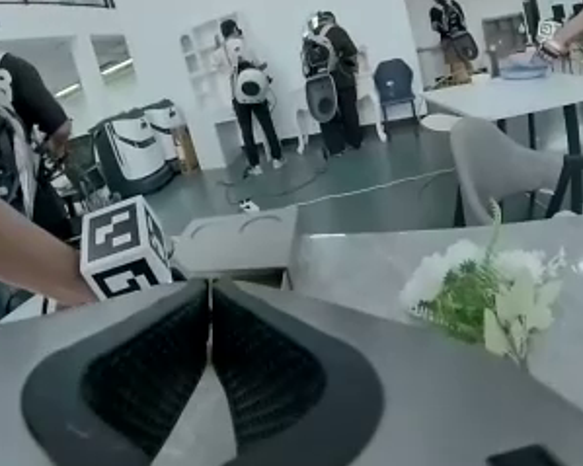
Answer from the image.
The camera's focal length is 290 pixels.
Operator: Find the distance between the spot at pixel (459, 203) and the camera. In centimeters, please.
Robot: 159.9 cm
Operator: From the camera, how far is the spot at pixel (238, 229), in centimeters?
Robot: 57.6 cm
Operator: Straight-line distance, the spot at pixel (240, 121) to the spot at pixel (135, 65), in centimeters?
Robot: 232.4 cm
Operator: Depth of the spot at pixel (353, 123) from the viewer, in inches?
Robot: 116.5 in
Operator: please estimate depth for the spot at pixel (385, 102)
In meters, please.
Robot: 3.104 m
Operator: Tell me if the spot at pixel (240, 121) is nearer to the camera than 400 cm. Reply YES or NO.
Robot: YES
